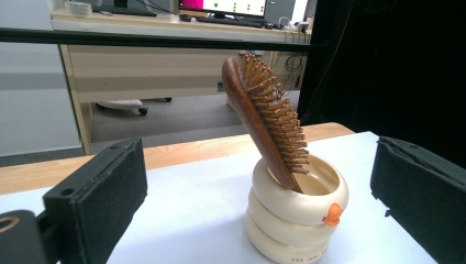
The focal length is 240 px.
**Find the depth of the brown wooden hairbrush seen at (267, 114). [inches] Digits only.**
7.3

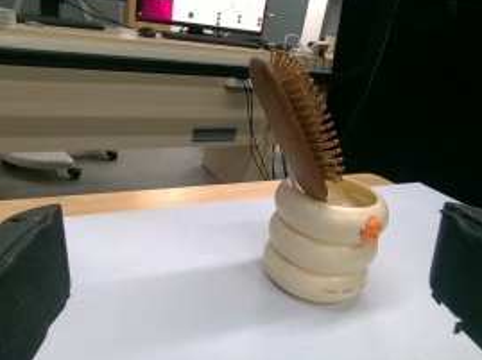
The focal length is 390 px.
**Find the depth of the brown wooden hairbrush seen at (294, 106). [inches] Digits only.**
11.6

